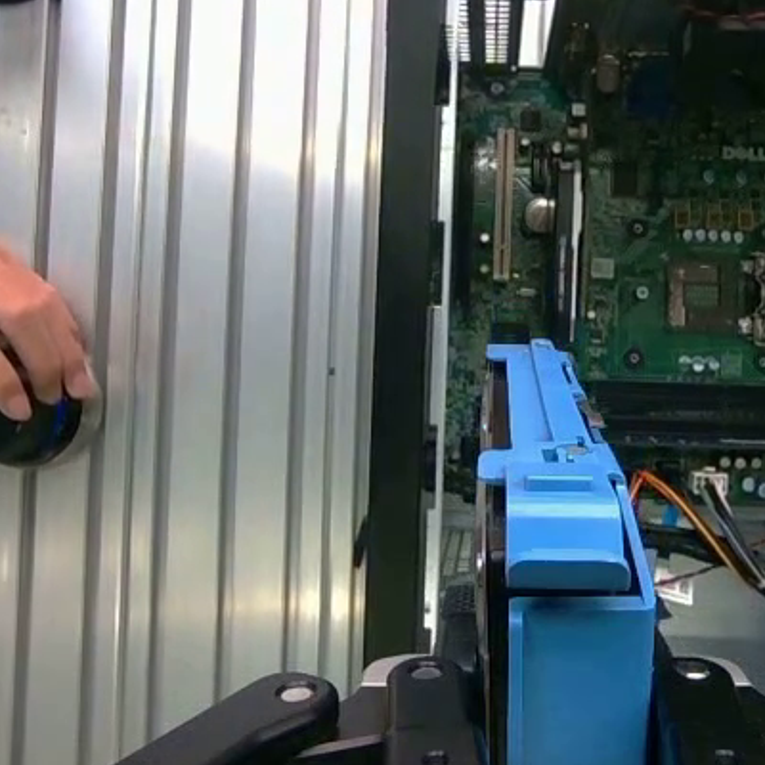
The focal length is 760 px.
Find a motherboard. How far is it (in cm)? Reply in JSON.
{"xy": [668, 243], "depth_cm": 43.7}
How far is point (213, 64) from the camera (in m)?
0.46
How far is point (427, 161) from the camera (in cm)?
28.2
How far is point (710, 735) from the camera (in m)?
0.10
